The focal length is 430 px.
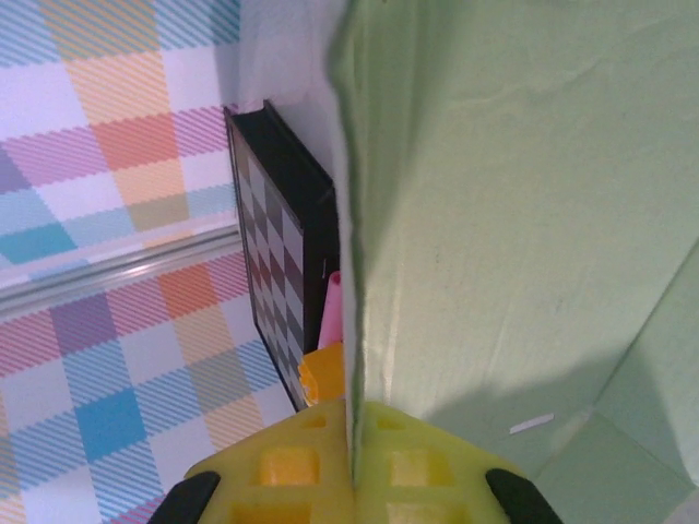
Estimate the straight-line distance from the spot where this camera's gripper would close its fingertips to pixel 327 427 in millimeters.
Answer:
16

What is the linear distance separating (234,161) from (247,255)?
137 millimetres

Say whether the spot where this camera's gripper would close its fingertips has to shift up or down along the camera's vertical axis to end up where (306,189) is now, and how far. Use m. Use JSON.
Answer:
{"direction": "up", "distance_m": 0.092}

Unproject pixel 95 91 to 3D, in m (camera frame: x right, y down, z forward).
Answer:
(-0.255, -0.176, 0.435)

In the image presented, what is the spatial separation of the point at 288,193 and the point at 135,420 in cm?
55.7

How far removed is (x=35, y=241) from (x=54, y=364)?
0.210 metres

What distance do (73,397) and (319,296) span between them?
1.788ft

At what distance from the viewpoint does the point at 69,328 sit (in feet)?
2.340

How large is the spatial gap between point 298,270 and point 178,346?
19.23 inches

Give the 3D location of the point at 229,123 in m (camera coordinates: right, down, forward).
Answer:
(-0.107, -0.131, 0.401)

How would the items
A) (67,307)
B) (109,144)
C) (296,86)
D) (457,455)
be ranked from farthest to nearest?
(67,307)
(109,144)
(296,86)
(457,455)

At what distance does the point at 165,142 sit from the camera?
1.784ft

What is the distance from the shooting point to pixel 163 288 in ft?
2.545

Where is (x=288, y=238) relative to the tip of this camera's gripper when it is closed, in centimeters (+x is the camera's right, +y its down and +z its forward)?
(-4.6, -5.5, 25.4)

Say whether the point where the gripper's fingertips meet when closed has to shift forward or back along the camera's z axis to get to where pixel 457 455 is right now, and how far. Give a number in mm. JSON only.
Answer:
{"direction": "back", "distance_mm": 25}

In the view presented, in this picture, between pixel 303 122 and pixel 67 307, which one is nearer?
pixel 303 122

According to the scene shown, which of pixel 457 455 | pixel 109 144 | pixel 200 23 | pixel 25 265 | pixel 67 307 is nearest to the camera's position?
pixel 457 455

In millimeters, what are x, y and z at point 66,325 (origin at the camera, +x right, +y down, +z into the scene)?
(-467, 105, 714)

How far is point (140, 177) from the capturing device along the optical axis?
0.586 metres

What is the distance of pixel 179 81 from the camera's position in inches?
18.39

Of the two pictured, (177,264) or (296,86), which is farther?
(177,264)

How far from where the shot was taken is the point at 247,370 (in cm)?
75.5

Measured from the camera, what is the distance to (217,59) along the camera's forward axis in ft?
1.513

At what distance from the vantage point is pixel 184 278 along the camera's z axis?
2.596 ft

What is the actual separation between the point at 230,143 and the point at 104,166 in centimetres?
21.9

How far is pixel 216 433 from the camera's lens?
2.315 ft
